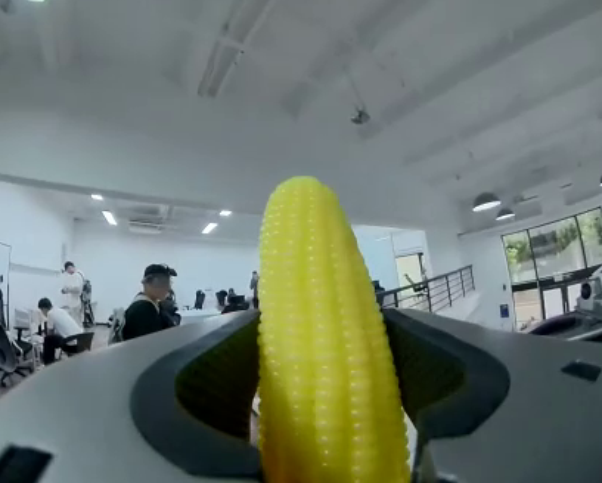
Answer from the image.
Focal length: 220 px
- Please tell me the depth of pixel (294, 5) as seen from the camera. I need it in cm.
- It's roughly 131.2 cm from the lens.
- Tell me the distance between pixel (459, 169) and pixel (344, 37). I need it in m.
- The distance is about 4.267 m.
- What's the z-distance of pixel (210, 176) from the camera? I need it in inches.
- Depth: 83.0 in.
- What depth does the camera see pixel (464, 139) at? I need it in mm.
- Maybe 3360 mm.
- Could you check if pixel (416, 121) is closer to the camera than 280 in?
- yes
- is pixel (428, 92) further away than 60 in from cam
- yes
